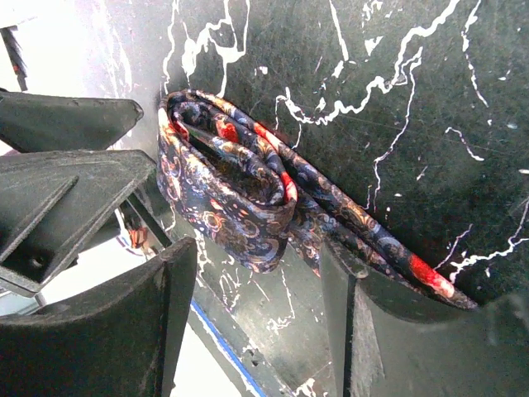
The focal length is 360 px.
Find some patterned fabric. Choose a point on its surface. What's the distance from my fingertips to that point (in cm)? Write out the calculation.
Where the fingertips would meet: at (256, 244), depth: about 14.9 cm
Patterned fabric: at (246, 190), depth: about 14.7 cm
Ahead = object depth - fingertip depth = 14.7 - 14.9 = -0.2 cm
Right of the fingertips: about -0.4 cm
Down from the fingertips: about -2.2 cm
Total distance = sqrt(ahead^2 + right^2 + down^2) = sqrt((-0.2)^2 + (-0.4)^2 + (-2.2)^2) = 2.2 cm
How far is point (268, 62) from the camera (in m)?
0.144
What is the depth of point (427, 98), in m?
0.103
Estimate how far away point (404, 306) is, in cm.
7.5
